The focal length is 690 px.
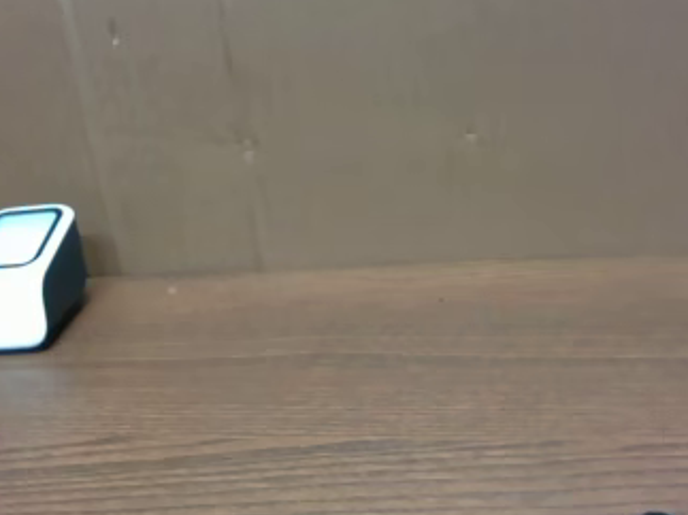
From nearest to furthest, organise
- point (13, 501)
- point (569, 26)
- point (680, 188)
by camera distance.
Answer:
point (13, 501) < point (569, 26) < point (680, 188)

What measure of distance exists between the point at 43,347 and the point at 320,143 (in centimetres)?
28.9

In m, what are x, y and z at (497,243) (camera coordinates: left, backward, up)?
(-0.133, -0.618, 0.011)

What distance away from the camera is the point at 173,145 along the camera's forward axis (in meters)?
0.62

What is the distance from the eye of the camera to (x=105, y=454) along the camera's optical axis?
41.1cm

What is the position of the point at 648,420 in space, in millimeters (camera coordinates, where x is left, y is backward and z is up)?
(-172, -401, -93)

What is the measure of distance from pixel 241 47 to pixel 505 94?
0.718 ft

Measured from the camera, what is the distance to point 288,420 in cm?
42.9

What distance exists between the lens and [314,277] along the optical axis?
629 mm

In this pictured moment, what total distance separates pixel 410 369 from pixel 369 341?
0.05 meters

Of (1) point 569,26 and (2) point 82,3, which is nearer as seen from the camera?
(1) point 569,26

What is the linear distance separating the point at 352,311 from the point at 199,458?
0.652 ft

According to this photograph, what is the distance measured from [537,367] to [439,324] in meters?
0.09

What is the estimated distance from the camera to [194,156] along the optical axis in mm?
621

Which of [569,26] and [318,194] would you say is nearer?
[569,26]

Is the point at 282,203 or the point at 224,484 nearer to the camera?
the point at 224,484

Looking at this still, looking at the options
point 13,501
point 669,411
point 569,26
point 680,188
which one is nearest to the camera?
point 13,501

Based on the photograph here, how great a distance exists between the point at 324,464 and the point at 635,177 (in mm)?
364

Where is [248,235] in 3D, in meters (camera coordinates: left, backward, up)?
(0.091, -0.644, 0.020)

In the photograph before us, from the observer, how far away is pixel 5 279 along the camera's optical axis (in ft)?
1.74

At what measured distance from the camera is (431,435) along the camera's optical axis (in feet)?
1.32

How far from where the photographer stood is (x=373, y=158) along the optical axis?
60.2 cm

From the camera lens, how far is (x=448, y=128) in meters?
0.58
